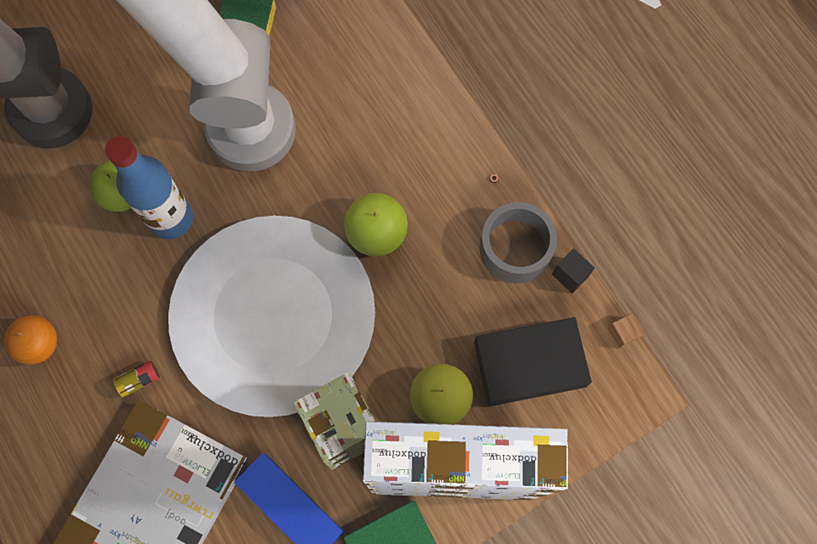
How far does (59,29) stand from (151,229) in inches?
13.33

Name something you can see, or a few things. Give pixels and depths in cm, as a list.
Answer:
- block [573, 270]: 119.4 cm

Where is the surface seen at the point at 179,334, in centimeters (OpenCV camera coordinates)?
(-28.6, 7.8, 120.7)

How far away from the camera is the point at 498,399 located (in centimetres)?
115.8

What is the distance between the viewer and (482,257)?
1.233m

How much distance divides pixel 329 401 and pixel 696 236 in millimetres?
1323

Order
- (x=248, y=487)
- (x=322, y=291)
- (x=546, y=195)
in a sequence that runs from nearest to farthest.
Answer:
(x=248, y=487) → (x=322, y=291) → (x=546, y=195)

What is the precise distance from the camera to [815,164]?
7.212 ft

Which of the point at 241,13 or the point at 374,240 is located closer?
the point at 374,240

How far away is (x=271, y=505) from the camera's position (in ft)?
3.728

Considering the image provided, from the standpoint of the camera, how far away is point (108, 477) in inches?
45.46

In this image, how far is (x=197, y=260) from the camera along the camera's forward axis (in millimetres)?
1232

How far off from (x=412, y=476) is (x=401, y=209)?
411 mm

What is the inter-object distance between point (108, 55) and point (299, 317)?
1.499 feet

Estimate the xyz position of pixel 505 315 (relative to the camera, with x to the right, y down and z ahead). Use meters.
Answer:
(0.122, 0.055, 1.228)

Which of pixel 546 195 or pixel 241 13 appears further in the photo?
pixel 546 195

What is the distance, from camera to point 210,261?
48.58 inches

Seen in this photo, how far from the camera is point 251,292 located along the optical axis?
123.1cm
